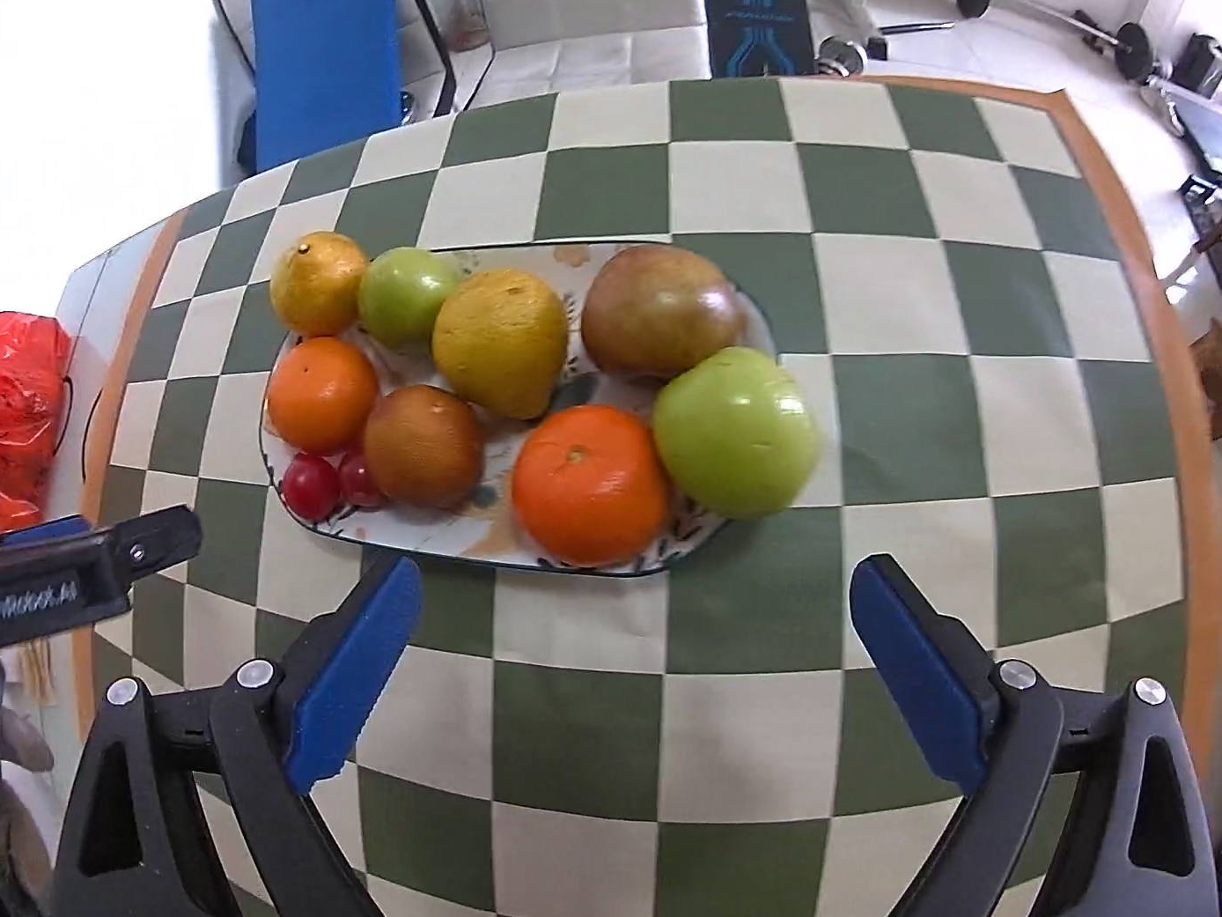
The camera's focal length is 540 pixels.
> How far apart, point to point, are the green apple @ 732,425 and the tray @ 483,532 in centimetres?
12.4
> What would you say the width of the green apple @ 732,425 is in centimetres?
5.3
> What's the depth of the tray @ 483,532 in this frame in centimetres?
23.1
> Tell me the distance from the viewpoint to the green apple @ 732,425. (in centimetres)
17.4
